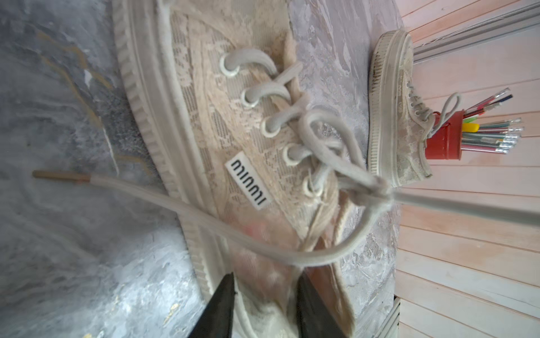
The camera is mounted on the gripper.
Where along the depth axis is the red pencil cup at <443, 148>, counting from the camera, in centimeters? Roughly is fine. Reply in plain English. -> The red pencil cup at <443, 148> sits 37 cm from the camera.
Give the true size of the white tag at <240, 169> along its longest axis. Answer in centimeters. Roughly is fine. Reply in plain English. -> In the real world, the longest dimension of the white tag at <240, 169> is about 3 cm.
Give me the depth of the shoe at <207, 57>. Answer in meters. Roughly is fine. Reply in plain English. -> From where the picture was taken, the shoe at <207, 57> is about 0.09 m away.
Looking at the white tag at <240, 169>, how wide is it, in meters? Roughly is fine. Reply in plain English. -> The white tag at <240, 169> measures 0.01 m across.
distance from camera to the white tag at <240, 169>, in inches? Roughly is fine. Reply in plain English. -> The z-distance from the camera to the white tag at <240, 169> is 4 in.
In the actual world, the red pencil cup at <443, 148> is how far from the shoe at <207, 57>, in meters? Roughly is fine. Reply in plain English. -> From the red pencil cup at <443, 148> to the shoe at <207, 57> it is 0.47 m.
